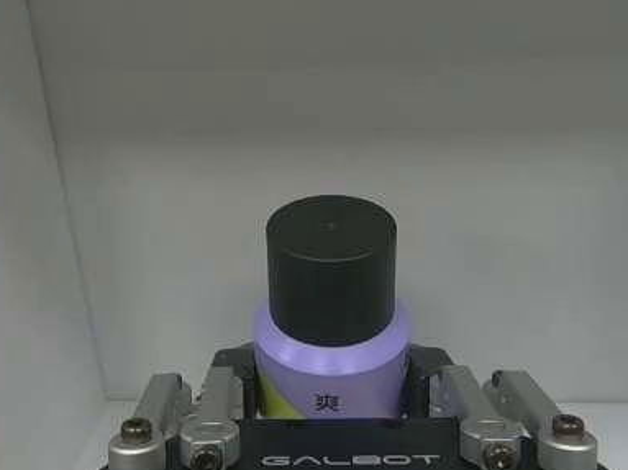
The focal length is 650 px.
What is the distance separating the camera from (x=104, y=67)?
9.35 inches

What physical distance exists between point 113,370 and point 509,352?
17.7cm

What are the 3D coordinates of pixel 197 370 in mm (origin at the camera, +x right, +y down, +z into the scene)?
(-53, 62, 295)

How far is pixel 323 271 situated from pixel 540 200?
11.7 cm

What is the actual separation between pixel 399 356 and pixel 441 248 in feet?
0.263

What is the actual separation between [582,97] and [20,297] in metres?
0.213

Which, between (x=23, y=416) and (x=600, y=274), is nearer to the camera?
(x=23, y=416)

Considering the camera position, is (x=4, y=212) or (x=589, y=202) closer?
(x=4, y=212)

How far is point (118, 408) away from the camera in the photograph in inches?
11.78

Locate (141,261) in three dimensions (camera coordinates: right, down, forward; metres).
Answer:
(-0.073, 0.011, 0.272)

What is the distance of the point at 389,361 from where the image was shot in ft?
0.631

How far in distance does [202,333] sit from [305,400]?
107 mm

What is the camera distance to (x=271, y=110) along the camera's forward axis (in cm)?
24.3

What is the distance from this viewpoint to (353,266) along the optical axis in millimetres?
178

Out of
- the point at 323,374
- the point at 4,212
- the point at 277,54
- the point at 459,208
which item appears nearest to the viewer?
the point at 323,374

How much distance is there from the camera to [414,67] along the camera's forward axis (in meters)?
0.235

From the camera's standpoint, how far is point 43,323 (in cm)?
23.8

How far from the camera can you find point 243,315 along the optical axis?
0.926ft

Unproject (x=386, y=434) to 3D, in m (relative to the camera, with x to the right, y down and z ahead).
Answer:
(0.017, 0.047, 0.155)

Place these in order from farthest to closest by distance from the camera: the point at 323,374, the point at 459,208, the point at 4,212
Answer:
the point at 459,208 > the point at 4,212 > the point at 323,374

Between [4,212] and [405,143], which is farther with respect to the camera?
[405,143]

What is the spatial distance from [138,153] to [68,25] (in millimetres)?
53

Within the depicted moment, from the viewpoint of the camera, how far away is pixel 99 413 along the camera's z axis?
0.960 ft
